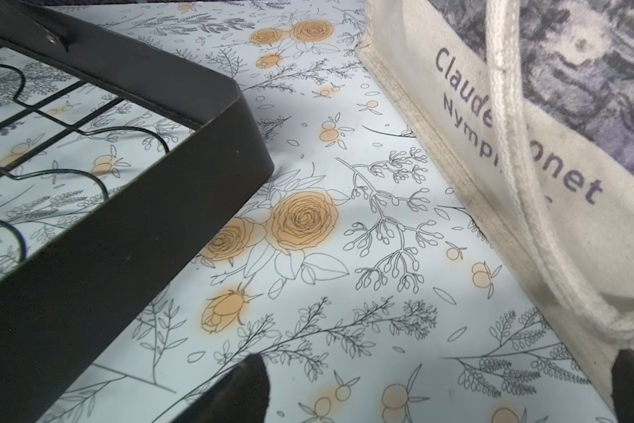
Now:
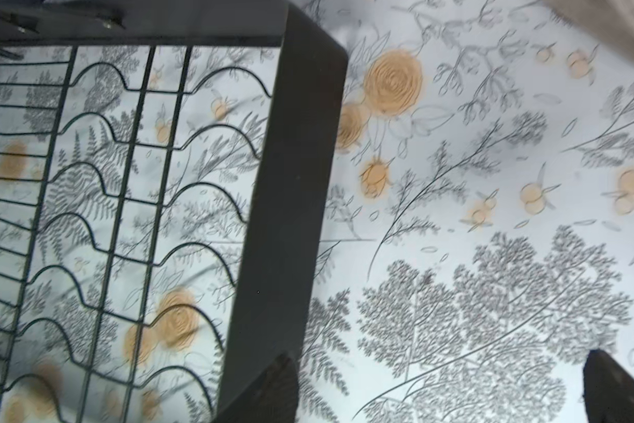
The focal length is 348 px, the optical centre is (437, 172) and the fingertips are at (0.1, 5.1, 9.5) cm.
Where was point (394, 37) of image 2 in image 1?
[327, 181]
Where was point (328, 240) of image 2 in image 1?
[110, 370]
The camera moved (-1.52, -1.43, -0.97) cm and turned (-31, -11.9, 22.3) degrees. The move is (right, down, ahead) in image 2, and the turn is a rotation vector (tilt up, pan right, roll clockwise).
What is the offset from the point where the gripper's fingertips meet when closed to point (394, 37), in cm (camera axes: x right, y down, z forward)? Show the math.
In image 1: (327, 181)
Lens distortion: small
Without the rotation = (327, 181) rotated by (31, 11.9, -22.3) degrees = (368, 17)
Disparity in x = 368 - 394 = -26 px
Pixels from centre = 368 - 437 = -69 px
Depth = (focal length * move right - pixels from centre * move ahead) / disparity = (348 * (-1.52) - (-69) * (-0.97)) / (-26) = (-528.96 - 66.93) / (-26) = -595.89 / (-26) = 22.9 cm
Right of the camera: about -2.8 cm
Down from the camera: about -8.3 cm
Offset = (right, down, depth) - fingertips = (-2.8, -8.3, 22.9) - (0.1, 5.1, 9.5) = (-2.9, -13.4, 13.4) cm
Would the fingertips close on that exact spot? no
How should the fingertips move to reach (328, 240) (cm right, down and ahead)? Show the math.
In image 1: (110, 370)
Lens distortion: small, but non-square pixels can throw off triangulation
Depth: about 21.6 cm
Right of the camera: about -6.8 cm
Down from the camera: about 3.9 cm
Offset = (right, down, depth) - fingertips = (-6.8, 3.9, 21.6) - (0.1, 5.1, 9.5) = (-6.9, -1.2, 12.1) cm
Would the fingertips close on that exact spot? no
